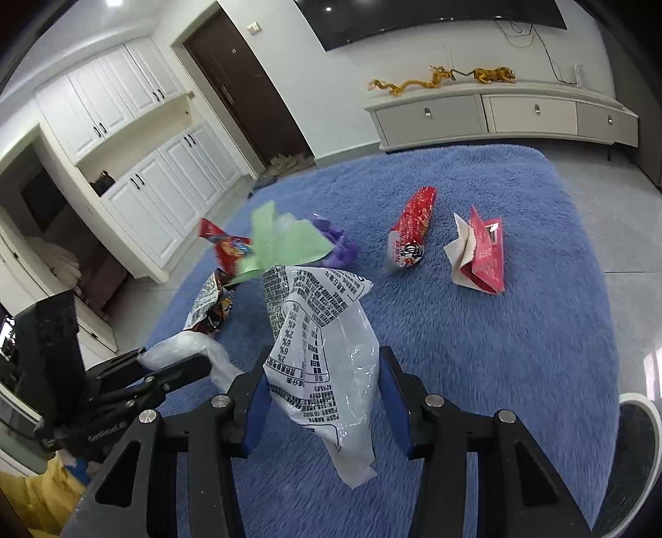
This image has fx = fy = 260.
Relative to the camera, the white printed wrapper at pixel <326, 356> sits at a depth of 106 mm.
The camera is separated from the red-and-white carton at pixel <480, 256> by 149 mm.
Between the red tube wrapper at pixel <414, 236> and the dark door at pixel <248, 83>, the one more in the foreground is the red tube wrapper.
As far as I can tell, point <362, 135> is 1535 mm from the camera.
